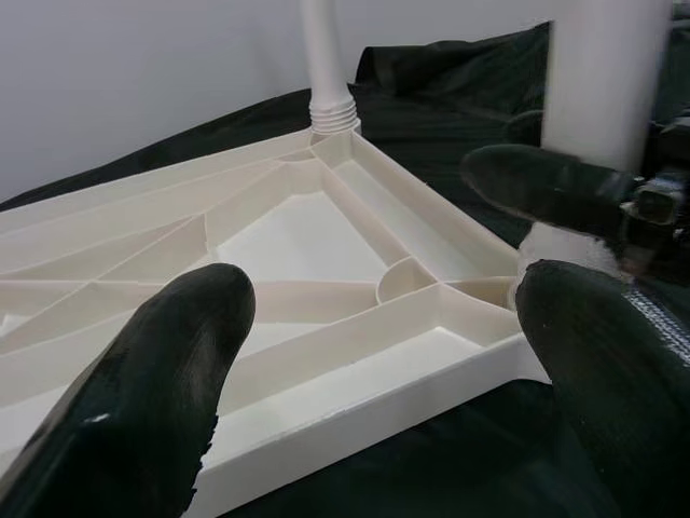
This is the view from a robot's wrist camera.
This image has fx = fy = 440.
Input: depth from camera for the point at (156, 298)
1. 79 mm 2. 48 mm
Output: 1.
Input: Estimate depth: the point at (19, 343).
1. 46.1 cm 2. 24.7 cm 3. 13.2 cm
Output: 2.
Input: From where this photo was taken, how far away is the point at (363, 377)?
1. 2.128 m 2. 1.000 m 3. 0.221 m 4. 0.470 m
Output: 3.
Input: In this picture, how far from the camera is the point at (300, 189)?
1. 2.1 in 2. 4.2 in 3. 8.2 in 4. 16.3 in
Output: 4.
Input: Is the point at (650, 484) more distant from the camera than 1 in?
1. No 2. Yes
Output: 2.
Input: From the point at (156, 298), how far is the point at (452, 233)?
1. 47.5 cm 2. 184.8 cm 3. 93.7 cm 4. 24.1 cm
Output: 4.
